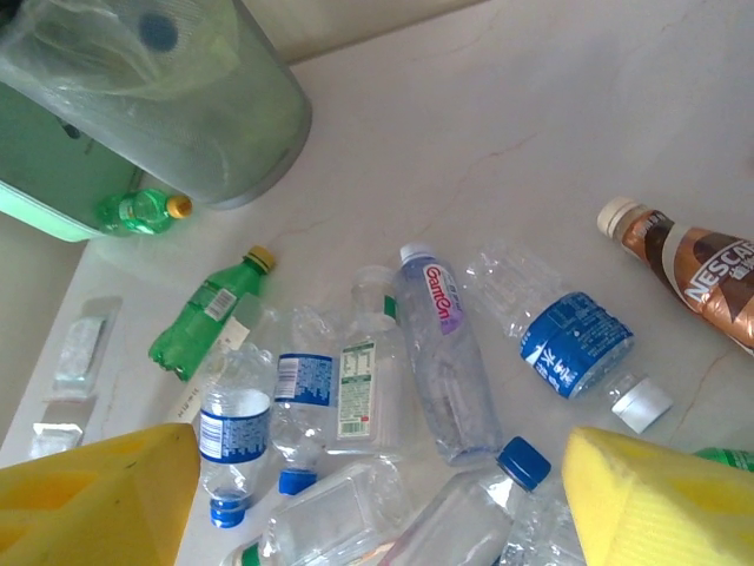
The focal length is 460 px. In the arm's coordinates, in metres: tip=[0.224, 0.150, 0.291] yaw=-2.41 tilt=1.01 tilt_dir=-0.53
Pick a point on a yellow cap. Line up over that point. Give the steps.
Yellow cap: at (257, 254)
Where the gripper would land: (554, 501)
Gap right in the picture ≈ -0.270 m
Gap up in the picture ≈ 0.249 m
Picture right, in the arm's axes = (cos(yaw), sin(yaw)) = (cos(-2.41), sin(-2.41)) = (-0.744, -0.668)
Picture up, in the arm's axes = (-sin(yaw), cos(yaw)) = (0.668, -0.744)
Move = gap right · picture right + gap up · picture up = -0.270 · (-0.744, -0.668) + 0.249 · (0.668, -0.744) = (0.367, -0.005) m
Goal = tip + move = (0.224, 0.150) + (0.367, -0.005) = (0.591, 0.145) m
Distance to move = √(0.367² + (-0.005)²) = 0.367 m
Lined up before the move (within 0.02 m)? 0.367 ≥ 0.02, so no
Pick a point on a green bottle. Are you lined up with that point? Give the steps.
Green bottle: at (182, 347)
Where the gripper would land: (554, 501)
Gap right in the picture ≈ -0.323 m
Gap up in the picture ≈ 0.139 m
Picture right, in the arm's axes = (cos(yaw), sin(yaw)) = (cos(-2.41), sin(-2.41)) = (-0.744, -0.668)
Picture up, in the arm's axes = (-sin(yaw), cos(yaw)) = (0.668, -0.744)
Move = gap right · picture right + gap up · picture up = -0.323 · (-0.744, -0.668) + 0.139 · (0.668, -0.744) = (0.333, 0.112) m
Goal = tip + move = (0.224, 0.150) + (0.333, 0.112) = (0.557, 0.262) m
Distance to move = √(0.333² + 0.112²) = 0.351 m
Lined up (within 0.02 m)? 0.351 ≥ 0.02, so no
